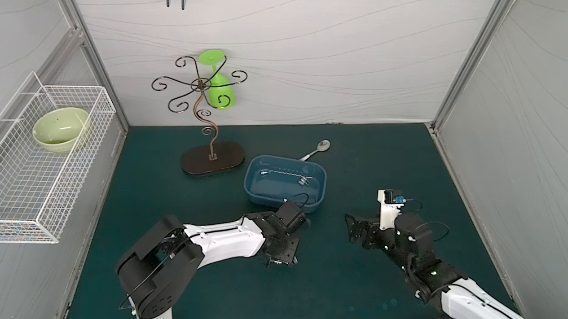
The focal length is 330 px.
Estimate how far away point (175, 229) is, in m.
0.499
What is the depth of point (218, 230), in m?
0.565
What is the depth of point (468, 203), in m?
1.083
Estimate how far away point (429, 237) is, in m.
0.624
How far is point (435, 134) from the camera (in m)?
1.264
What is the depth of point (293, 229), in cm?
73.8
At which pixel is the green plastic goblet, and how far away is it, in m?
(221, 95), 0.846 m
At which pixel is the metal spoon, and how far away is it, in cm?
(323, 145), 116.2 cm
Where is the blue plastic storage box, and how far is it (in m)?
(267, 179), 1.105 m
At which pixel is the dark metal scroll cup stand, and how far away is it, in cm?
(200, 163), 109.3 cm
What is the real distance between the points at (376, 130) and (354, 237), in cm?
57.9
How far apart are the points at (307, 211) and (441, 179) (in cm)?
48.9
